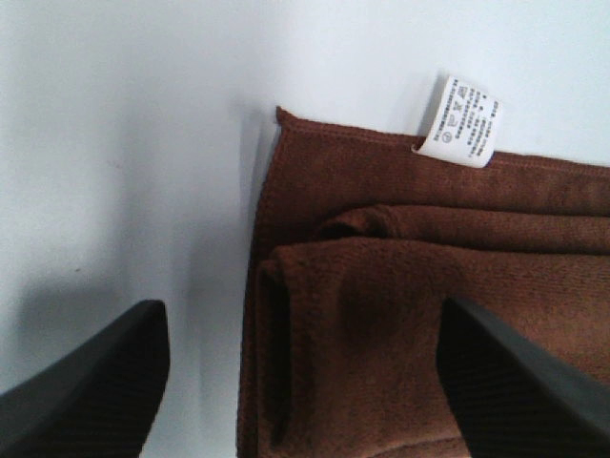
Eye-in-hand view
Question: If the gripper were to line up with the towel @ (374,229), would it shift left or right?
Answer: Confirmed: right.

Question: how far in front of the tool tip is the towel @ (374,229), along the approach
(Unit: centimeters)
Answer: It's 4.0 centimeters.

